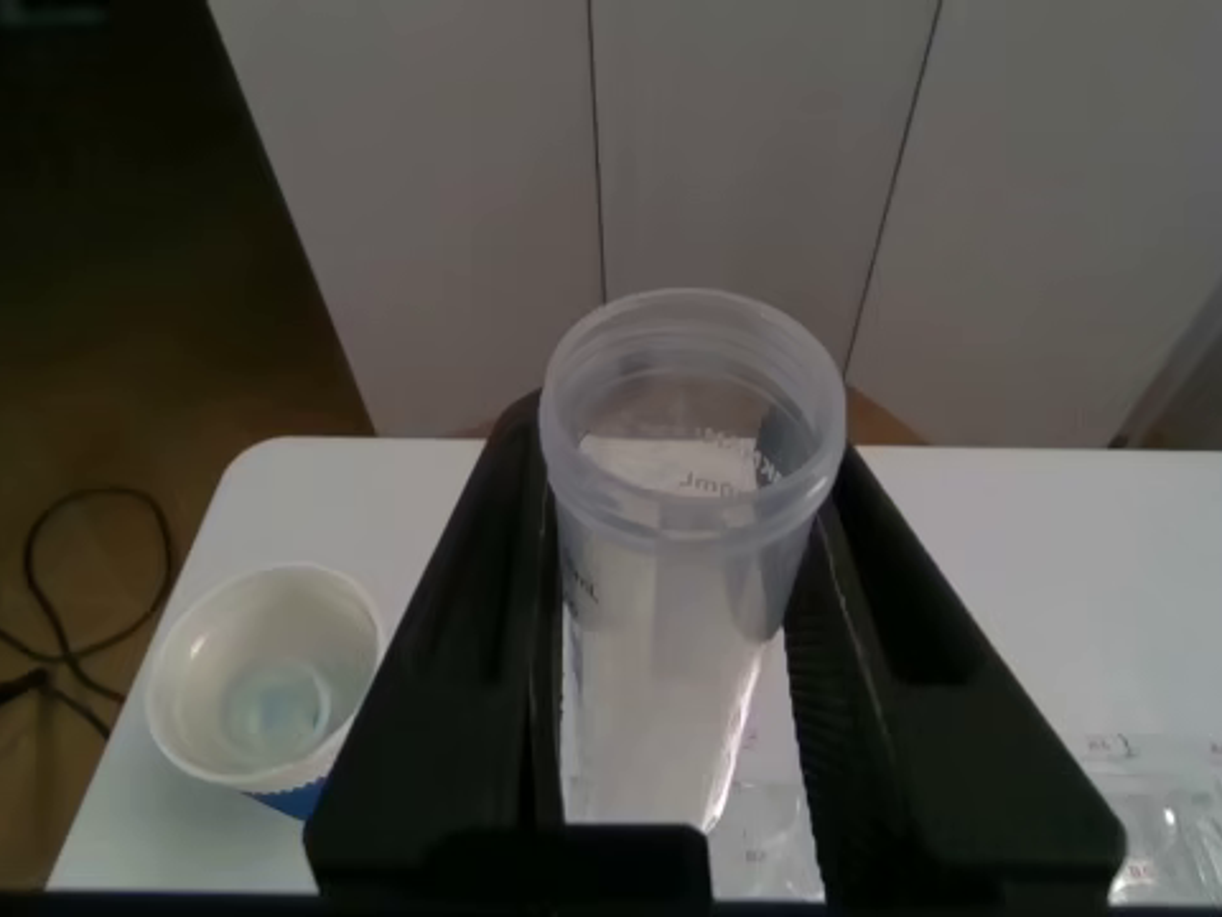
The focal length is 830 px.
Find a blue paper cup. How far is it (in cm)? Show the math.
Pixel: (268, 658)
Opposite edges: (211, 781), (309, 566)
Apparent size = sqrt((309 - 211)^2 + (781 - 566)^2) = 236 px
True size: about 7.3 cm
Depth = focal length * true size / apparent size = 830 * 7.3 / 236 = 25.7 cm
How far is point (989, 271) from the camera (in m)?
1.056
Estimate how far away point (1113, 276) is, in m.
0.929
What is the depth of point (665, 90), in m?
0.998
